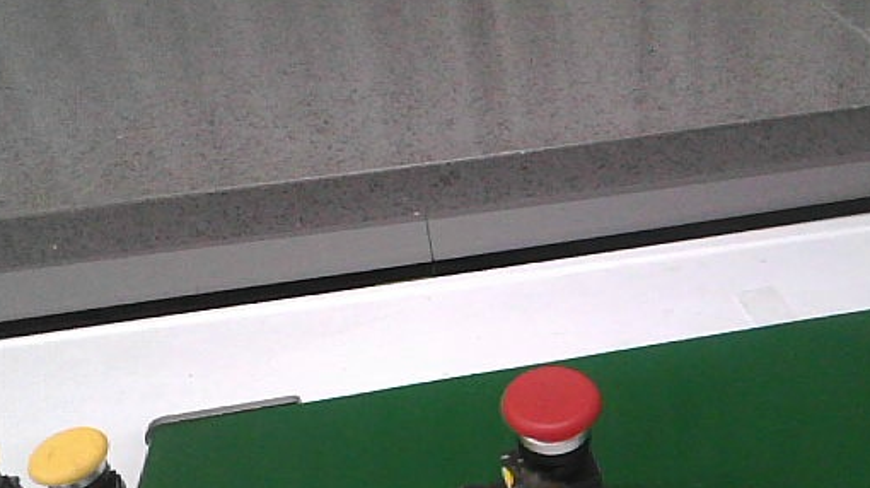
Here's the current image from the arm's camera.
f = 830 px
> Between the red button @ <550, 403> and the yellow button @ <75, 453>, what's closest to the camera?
The red button is closer to the camera.
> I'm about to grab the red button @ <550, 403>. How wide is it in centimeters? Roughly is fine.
Around 4 cm, I'd say.
